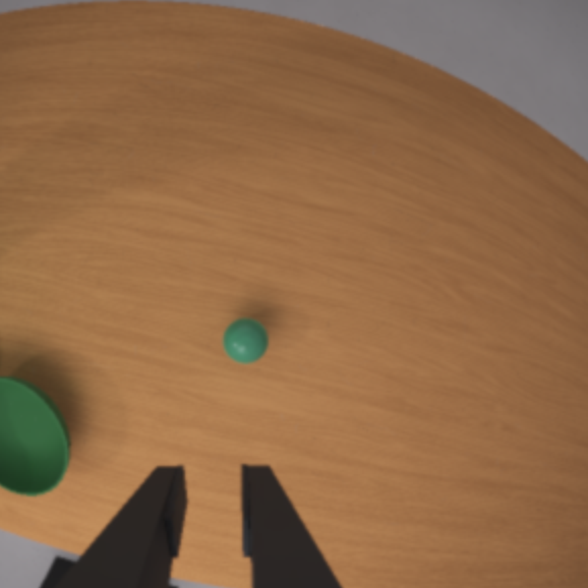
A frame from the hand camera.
Does the gap between the lens and the ball at column 245, row 340 exceed 0.2 meters? Answer: yes
Tell which is farther away: pixel column 21, row 556 or the bowl at column 15, row 434. Answer: The more distant is pixel column 21, row 556.
Depth of pixel column 312, row 312 from the viewer? No need to be exact. Answer: Around 0.36 meters.
